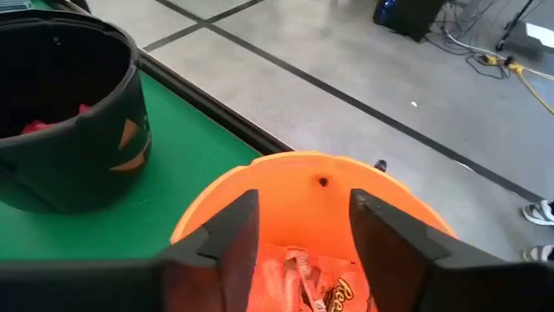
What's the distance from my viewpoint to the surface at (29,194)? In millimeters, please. 227 millimeters.
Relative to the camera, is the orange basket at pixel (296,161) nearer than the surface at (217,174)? Yes.
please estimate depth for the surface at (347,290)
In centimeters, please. 24.8 centimeters.
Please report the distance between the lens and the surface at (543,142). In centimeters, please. 182.5 centimeters.
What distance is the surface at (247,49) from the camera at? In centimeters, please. 201.9 centimeters.
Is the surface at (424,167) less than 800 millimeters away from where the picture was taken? No.
